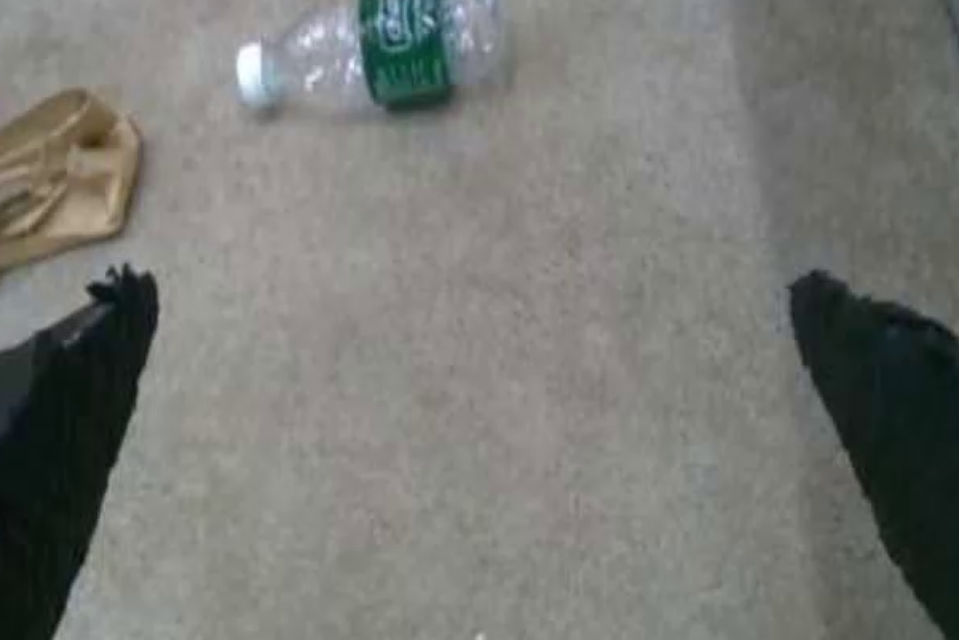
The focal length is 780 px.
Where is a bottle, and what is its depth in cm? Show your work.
Position in the image: (420, 35)
Opposite edges: (236, 65), (501, 27)
Span in pixels = √((501 − 236)² + (65 − 27)²) = 268 px
True span ≈ 18.3 cm
Depth = focal length × true span ÷ span in pixels = 780 × 18.3 ÷ 268 = 53.3 cm
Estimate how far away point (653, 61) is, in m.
0.519
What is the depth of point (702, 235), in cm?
43.4
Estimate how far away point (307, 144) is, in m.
0.536
